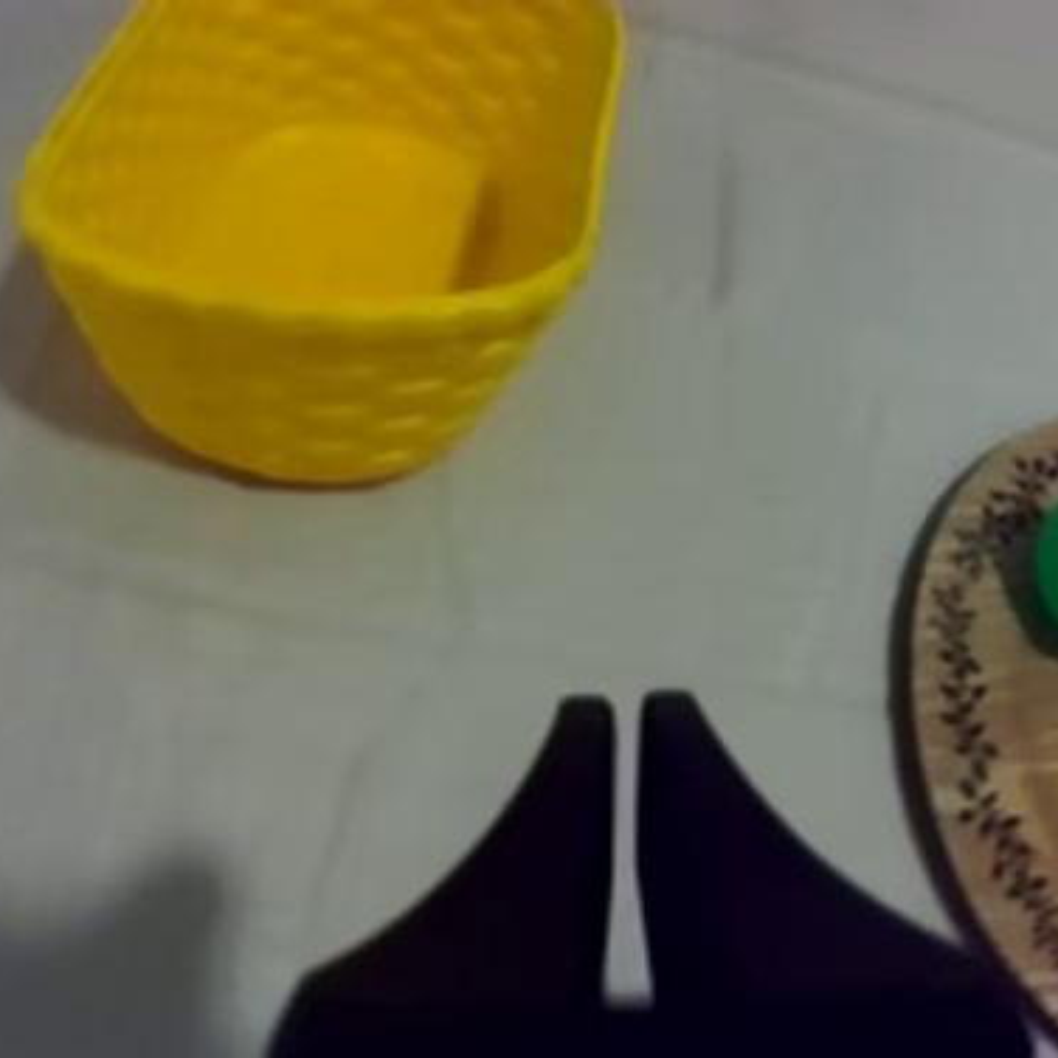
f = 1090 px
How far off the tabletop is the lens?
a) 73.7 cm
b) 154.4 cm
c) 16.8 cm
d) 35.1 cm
d)
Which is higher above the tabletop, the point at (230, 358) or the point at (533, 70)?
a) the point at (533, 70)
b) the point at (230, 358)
b)
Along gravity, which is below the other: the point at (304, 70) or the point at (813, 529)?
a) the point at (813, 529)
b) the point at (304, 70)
a)
